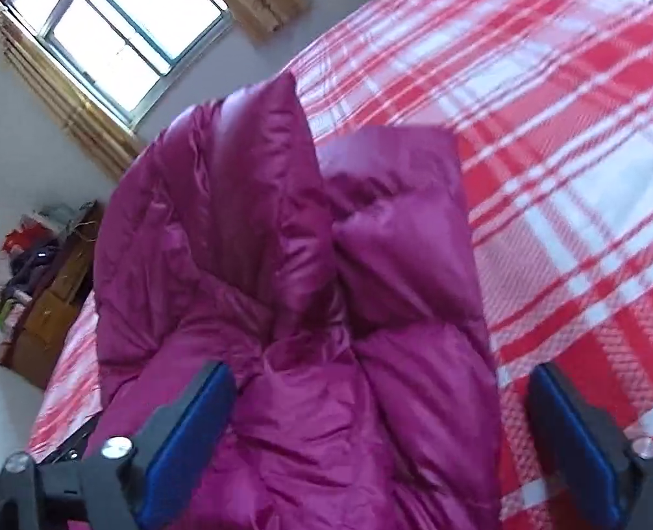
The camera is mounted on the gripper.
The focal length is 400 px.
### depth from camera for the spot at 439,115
Looks like 0.269 m.

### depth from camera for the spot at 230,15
Looks like 1.786 m.

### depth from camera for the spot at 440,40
Looks like 0.375 m.

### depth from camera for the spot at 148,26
Looks like 1.854 m.

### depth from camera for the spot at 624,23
Looks like 0.179 m.

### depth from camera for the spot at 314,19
Looks like 1.747 m.

